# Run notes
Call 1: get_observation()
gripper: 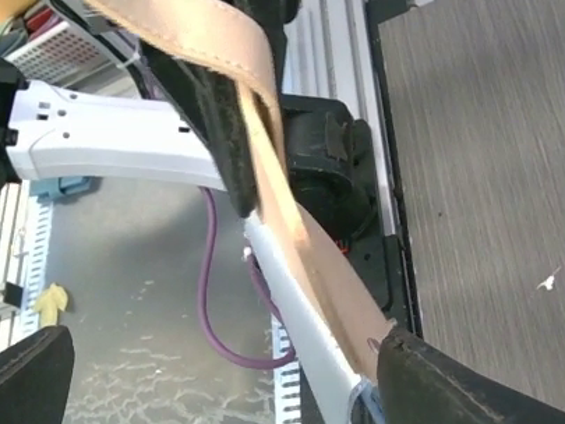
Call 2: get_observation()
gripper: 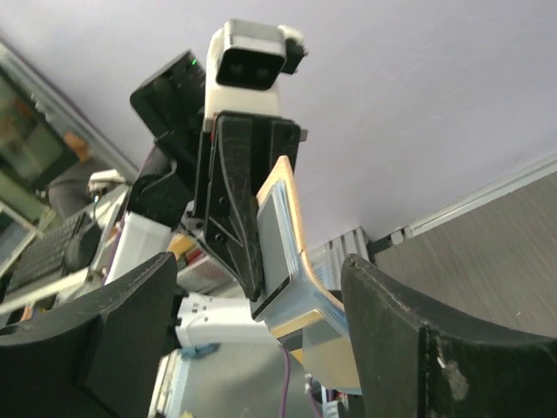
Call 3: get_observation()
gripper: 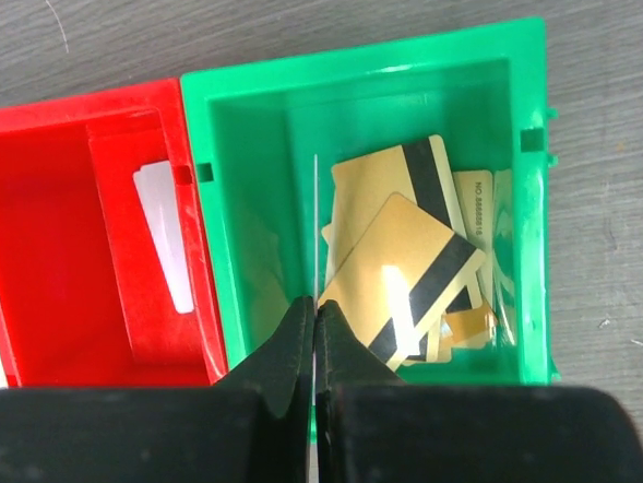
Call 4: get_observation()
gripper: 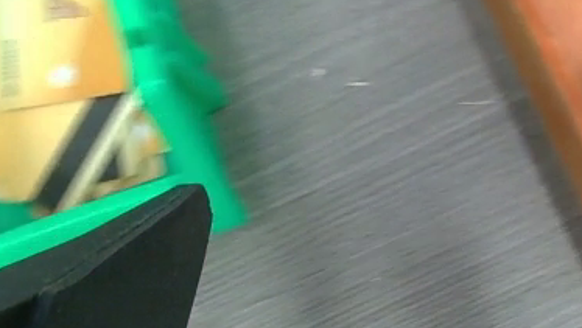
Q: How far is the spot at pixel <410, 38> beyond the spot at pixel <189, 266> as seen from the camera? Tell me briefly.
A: 12.5 centimeters farther.
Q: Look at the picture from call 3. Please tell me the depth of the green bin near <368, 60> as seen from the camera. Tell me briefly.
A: 15.0 centimeters or so.
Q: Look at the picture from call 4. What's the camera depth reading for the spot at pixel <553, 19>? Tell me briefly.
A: Around 25.6 centimeters.
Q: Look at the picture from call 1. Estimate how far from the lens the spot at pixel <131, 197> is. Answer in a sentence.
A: That's 73.9 centimeters.
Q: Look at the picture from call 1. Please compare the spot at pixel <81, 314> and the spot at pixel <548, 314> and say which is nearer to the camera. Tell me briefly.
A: Should be the spot at pixel <548, 314>.
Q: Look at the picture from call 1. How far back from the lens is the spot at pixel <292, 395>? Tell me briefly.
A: Around 52.4 centimeters.
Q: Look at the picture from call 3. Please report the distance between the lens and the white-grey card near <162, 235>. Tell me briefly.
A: Looks like 27.0 centimeters.
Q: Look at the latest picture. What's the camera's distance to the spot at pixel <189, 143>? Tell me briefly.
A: Maybe 22.3 centimeters.
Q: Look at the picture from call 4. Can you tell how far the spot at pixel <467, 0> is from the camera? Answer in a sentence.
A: Its depth is about 26.9 centimeters.
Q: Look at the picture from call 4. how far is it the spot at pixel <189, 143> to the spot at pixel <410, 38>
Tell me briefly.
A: Straight line: 10.4 centimeters.
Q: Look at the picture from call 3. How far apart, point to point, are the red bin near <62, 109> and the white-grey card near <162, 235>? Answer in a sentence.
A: My estimate is 9.9 centimeters.
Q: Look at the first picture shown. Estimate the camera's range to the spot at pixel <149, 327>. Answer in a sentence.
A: I'd estimate 63.7 centimeters.
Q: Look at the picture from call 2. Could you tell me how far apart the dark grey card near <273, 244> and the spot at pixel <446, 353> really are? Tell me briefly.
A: About 16.0 centimeters, straight-line.
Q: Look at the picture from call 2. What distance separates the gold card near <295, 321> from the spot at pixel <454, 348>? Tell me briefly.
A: Roughly 16.2 centimeters in a straight line.
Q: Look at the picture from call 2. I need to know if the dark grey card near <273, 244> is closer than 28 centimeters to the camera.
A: yes
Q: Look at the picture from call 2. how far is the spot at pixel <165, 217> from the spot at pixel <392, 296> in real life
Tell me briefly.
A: Straight line: 31.8 centimeters.
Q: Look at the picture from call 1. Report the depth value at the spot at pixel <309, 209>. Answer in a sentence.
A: The depth is 47.6 centimeters.
